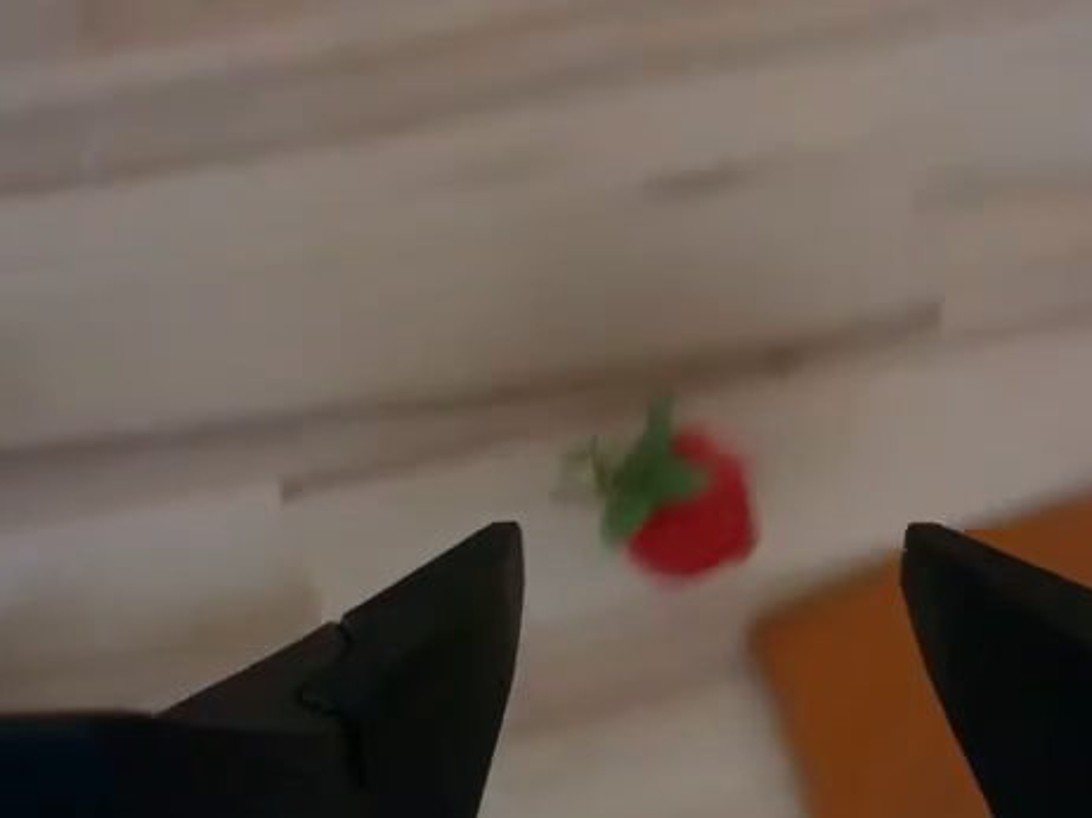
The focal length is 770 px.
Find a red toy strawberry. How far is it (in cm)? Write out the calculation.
Pixel: (672, 488)
Edges: (605, 503), (746, 475)
Apparent size = √((746 − 605)² + (503 − 475)²) = 144 px
Real size ≈ 3.0 cm
Depth = focal length × real size ÷ apparent size = 770 × 3.0 ÷ 144 = 16.0 cm
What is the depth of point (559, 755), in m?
0.189
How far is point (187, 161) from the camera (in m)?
0.160
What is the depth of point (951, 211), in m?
0.176
